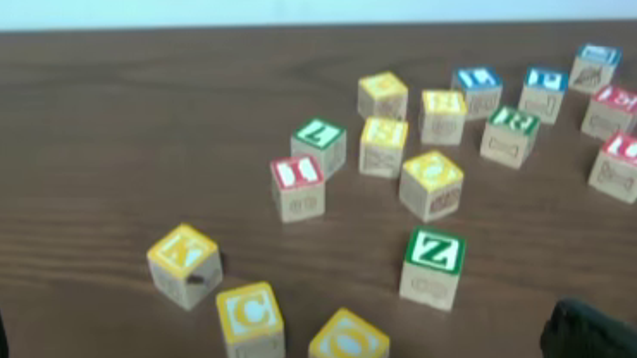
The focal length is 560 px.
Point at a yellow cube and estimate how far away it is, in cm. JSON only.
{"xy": [252, 319], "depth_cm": 28.1}
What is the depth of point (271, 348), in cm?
28.4
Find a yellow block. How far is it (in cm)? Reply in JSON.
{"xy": [352, 343], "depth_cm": 26.8}
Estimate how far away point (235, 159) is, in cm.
42.9
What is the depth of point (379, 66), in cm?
52.6
